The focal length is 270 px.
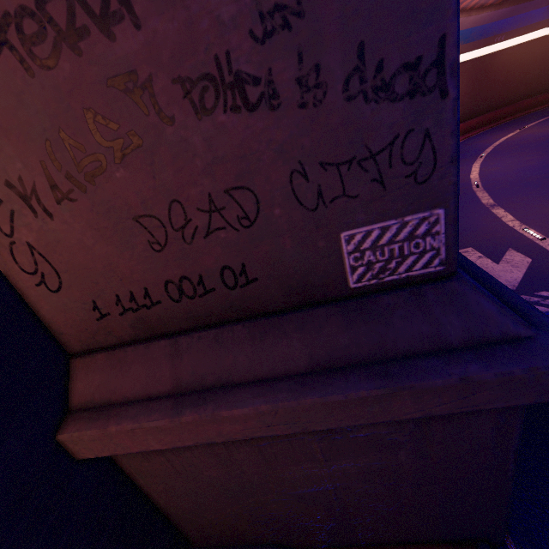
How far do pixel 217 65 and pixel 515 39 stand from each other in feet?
165

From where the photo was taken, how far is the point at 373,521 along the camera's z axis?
4.07m

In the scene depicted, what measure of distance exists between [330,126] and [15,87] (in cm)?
249

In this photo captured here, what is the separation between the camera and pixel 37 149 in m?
2.36

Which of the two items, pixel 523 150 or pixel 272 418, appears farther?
pixel 523 150

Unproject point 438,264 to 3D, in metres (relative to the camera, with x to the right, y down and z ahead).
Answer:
(1.56, -0.09, 2.61)

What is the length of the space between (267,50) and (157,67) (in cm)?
82

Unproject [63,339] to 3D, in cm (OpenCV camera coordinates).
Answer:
(-259, 79, 336)

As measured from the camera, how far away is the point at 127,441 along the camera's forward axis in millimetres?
3027

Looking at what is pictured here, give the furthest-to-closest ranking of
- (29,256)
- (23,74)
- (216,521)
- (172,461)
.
(216,521)
(172,461)
(29,256)
(23,74)

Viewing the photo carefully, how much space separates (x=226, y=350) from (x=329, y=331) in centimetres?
115

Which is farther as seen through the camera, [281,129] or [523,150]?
[523,150]

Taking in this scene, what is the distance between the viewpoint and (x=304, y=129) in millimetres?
2160

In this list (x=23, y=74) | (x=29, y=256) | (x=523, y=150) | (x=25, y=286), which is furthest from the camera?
(x=523, y=150)

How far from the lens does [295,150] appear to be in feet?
7.33

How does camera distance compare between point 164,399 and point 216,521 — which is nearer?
point 164,399

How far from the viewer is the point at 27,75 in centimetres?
211

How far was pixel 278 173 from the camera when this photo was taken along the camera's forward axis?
2.32 meters

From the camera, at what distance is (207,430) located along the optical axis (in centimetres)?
285

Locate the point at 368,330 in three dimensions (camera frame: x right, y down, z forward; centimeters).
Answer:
(93, 56, 272)

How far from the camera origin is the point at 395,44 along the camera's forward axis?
6.20ft

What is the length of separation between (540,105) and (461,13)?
20542 mm

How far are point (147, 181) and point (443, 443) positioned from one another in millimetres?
4192
